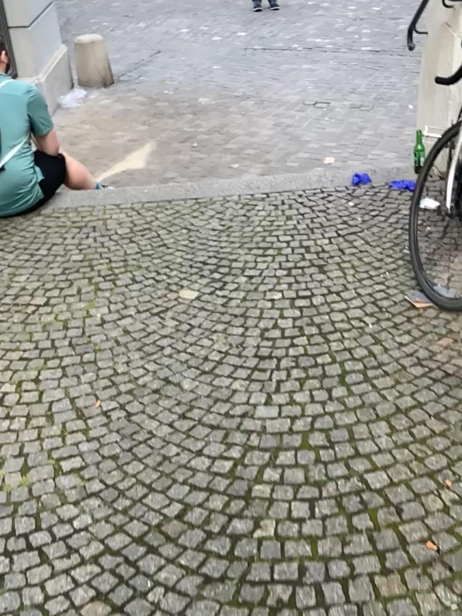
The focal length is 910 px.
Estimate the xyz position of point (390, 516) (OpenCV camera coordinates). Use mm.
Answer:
(389, 506, 2227)

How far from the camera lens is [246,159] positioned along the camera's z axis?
16.1 ft

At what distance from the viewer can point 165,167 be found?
16.1ft

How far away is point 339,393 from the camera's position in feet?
9.06

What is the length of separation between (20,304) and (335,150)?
2119 mm

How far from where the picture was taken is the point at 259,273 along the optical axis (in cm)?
360

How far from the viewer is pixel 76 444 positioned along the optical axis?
2.65 metres

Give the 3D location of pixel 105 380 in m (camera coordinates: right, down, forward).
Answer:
(-0.40, 0.23, 2.96)

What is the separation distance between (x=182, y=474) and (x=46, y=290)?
1.39 m

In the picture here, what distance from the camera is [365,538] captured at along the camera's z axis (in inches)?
85.4

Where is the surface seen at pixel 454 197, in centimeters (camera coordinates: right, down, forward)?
(94, -46, 378)

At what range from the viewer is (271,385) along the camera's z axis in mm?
2847

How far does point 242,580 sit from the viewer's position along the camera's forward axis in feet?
6.85

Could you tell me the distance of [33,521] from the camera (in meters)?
2.35
